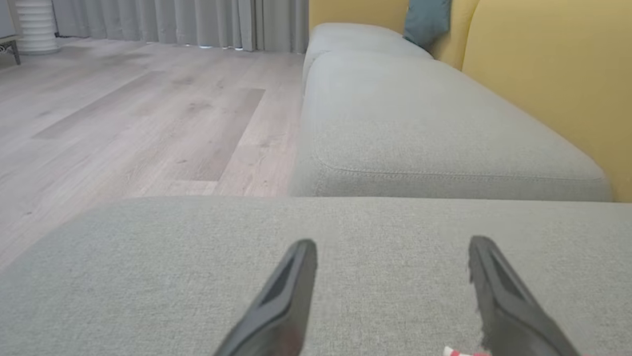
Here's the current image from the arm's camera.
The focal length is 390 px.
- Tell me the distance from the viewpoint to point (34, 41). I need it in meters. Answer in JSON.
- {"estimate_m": 2.91}
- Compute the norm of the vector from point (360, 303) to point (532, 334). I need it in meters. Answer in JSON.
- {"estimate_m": 0.22}
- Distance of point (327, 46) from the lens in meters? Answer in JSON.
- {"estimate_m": 1.70}
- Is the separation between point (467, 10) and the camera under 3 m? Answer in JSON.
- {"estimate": true}
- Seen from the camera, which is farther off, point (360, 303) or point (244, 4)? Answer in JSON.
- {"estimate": "point (244, 4)"}
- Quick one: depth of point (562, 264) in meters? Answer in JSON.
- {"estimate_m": 0.30}
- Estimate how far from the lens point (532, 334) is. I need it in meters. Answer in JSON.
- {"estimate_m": 0.06}
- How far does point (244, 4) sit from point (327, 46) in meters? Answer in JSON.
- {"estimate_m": 2.08}
